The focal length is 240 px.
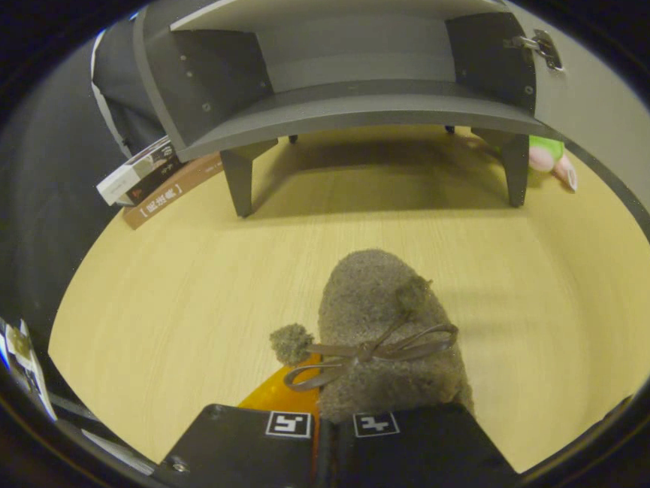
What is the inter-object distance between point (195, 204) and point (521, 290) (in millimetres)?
494

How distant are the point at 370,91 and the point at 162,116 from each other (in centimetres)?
26.3

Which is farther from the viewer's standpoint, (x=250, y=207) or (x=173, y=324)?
(x=250, y=207)

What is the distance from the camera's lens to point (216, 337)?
18.7 centimetres

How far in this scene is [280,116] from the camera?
21.5 centimetres

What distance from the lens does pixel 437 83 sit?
300 mm

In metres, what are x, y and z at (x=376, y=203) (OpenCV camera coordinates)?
(0.062, -0.057, 0.289)

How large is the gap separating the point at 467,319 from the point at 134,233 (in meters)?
0.558

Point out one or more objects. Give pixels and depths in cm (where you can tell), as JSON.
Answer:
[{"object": "grey shoe cabinet", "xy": [352, 105], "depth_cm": 20.4}, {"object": "metal hinge", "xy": [544, 49]}, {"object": "wooden floor", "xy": [180, 292], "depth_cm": 23.6}, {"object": "fuzzy brown-grey shoe", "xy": [379, 316]}]

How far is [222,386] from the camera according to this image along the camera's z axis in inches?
5.88

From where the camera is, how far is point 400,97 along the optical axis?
0.217m

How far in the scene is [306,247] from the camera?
0.832ft

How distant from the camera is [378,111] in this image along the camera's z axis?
0.182 metres

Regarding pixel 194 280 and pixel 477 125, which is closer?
pixel 477 125

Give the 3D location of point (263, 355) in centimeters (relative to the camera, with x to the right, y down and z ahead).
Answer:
(-5.0, 10.1, 16.9)

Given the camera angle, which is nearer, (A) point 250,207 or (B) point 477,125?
(B) point 477,125

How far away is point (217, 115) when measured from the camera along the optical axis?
249 millimetres

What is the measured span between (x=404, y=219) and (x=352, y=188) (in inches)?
3.92
